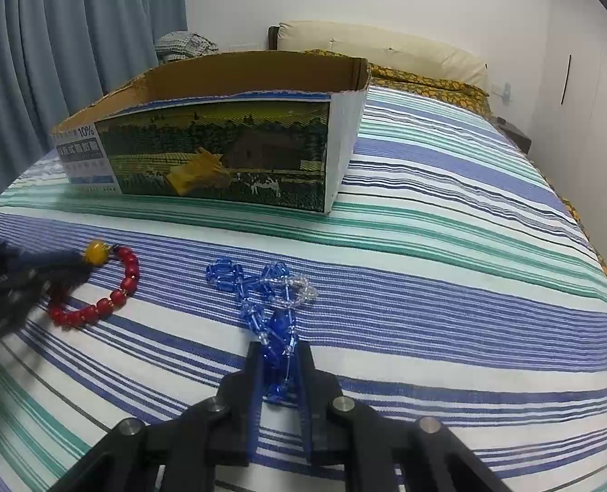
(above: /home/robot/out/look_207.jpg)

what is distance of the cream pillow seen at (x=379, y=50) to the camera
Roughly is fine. 65 inches
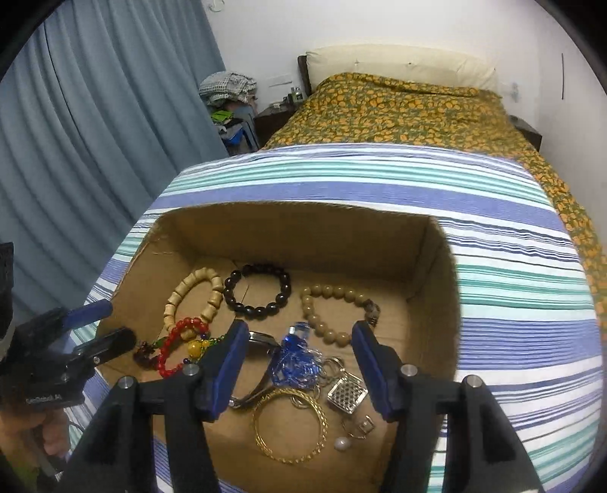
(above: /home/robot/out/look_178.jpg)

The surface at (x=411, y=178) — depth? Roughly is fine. 13 inches
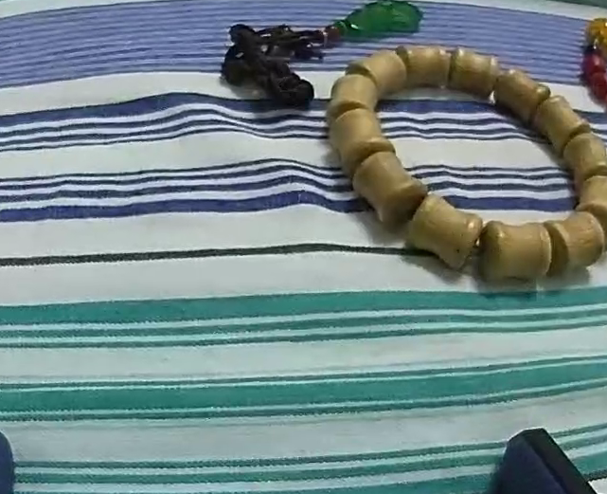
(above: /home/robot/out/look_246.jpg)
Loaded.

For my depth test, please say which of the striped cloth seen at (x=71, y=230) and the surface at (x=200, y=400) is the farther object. the striped cloth seen at (x=71, y=230)
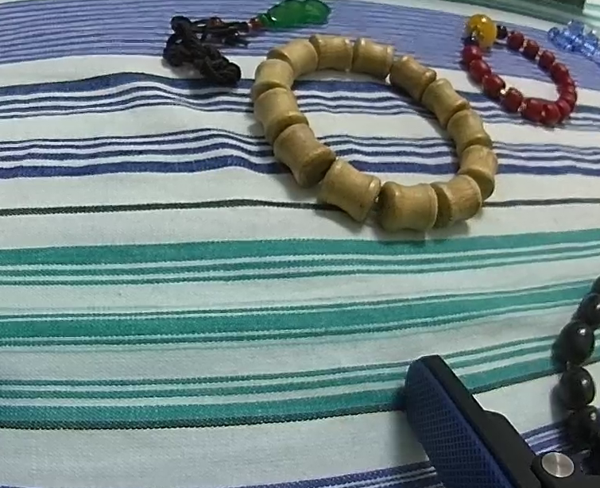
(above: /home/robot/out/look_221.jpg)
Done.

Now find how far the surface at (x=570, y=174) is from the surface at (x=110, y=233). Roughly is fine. 7 inches
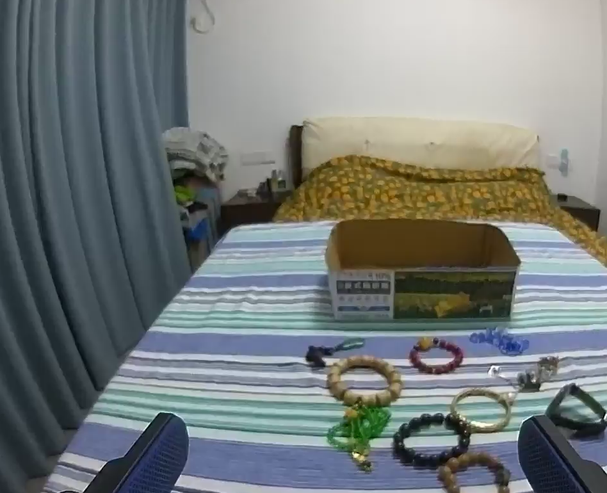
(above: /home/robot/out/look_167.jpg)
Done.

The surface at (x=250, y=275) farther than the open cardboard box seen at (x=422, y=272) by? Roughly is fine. 9 inches
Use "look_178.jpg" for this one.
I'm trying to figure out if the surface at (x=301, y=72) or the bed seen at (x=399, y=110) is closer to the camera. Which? the bed seen at (x=399, y=110)
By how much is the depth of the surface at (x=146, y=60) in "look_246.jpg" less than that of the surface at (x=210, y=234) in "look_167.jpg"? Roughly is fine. 95 inches
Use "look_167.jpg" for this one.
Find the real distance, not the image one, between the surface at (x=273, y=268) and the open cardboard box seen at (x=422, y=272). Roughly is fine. 13 inches
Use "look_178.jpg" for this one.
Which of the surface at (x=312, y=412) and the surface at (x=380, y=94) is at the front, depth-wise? the surface at (x=312, y=412)
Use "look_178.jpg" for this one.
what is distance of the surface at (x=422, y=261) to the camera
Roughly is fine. 7 inches
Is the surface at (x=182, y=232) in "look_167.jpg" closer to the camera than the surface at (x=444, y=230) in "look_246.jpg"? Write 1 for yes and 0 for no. 0
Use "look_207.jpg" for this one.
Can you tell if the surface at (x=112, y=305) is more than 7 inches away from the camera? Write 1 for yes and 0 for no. 0
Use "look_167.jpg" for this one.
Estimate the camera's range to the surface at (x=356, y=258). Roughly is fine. 29 inches
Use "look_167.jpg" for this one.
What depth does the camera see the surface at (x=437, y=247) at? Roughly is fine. 28 inches
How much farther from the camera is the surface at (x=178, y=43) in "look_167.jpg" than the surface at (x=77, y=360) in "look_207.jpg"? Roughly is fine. 95 inches
